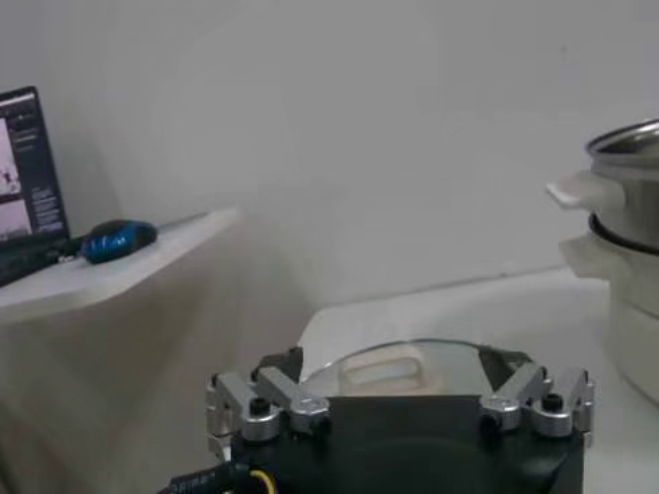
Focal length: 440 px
Can you tell how far point (341,372) is from the camera, in centimeters? ~46.2 centimetres
If I'm looking through this camera, how far away is point (308,274), in centimeters? ~78.0 centimetres
Does point (647,202) or point (427,108) sit farther from the camera? Point (427,108)
Measure how far point (341,372) and point (427,108) are from each other. Measure in centimeters. ~41.8 centimetres
Of point (399,228) and point (647,203), which has the smaller depth? Point (647,203)
Between point (308,274) and point (401,153), what's the distance, in centimeters? ~26.3 centimetres
In three-dimensional space, how far apart are point (399,228) and point (647,202), in centimeters? ~43.8 centimetres
